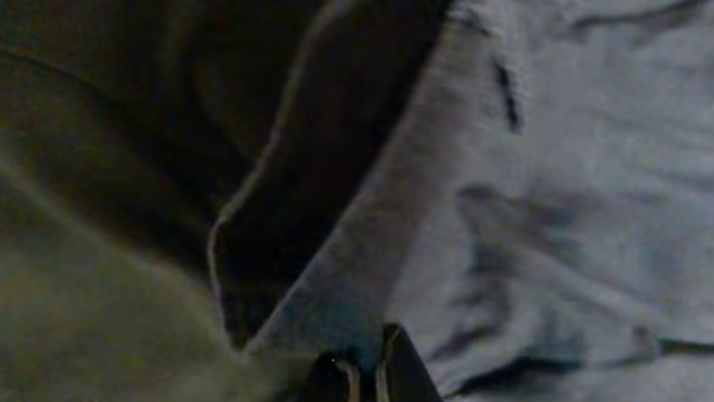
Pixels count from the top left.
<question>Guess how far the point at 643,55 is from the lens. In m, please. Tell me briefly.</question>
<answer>It's about 0.157 metres away.</answer>
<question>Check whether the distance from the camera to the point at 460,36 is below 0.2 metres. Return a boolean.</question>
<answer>true</answer>
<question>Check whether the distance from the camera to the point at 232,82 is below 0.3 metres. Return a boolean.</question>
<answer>true</answer>
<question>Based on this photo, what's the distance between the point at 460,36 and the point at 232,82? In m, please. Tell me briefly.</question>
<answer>Around 0.070 metres, point to point.</answer>
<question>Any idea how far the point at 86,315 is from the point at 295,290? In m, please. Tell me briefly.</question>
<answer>That's roughly 0.068 metres.</answer>
